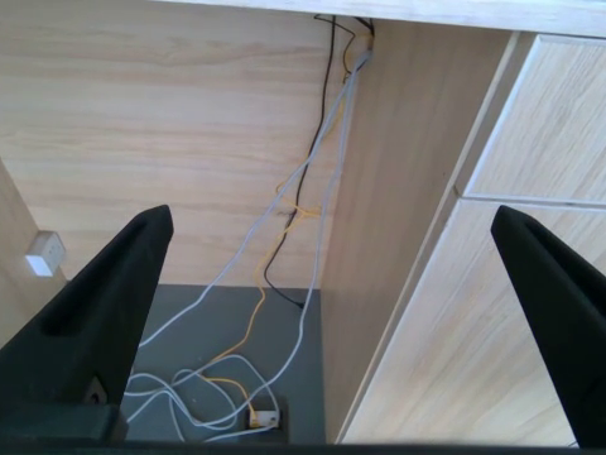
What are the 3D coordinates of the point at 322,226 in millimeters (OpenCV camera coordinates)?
(48, 1, 1021)

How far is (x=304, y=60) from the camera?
0.748 m

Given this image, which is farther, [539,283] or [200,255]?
[200,255]

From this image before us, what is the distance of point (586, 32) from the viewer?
0.775 feet

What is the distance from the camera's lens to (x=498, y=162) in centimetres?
30.2

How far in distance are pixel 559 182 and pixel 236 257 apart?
88.2cm

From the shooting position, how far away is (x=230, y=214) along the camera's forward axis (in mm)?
1003

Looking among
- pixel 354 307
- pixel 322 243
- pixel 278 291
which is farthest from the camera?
pixel 278 291

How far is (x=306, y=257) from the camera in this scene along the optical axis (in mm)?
1096

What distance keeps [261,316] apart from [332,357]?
0.923 ft

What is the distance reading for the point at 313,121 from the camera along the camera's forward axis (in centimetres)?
83.2

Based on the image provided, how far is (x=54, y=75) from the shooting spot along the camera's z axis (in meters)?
0.777

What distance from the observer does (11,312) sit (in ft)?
3.124

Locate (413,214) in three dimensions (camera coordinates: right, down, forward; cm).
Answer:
(11.5, -1.3, 44.2)

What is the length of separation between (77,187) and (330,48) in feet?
2.062

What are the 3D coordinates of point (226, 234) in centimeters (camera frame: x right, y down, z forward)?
(-18.6, 2.0, 104.8)

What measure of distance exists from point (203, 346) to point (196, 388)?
102 millimetres

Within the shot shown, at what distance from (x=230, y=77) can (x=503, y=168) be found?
0.587m

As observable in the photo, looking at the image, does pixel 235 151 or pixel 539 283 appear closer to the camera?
pixel 539 283

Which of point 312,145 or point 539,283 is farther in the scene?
point 312,145

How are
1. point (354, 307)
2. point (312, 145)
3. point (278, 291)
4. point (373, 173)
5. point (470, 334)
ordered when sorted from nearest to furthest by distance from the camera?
point (470, 334), point (373, 173), point (354, 307), point (312, 145), point (278, 291)

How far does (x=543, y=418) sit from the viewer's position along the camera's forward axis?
64.3cm

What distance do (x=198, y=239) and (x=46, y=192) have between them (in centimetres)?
35.1
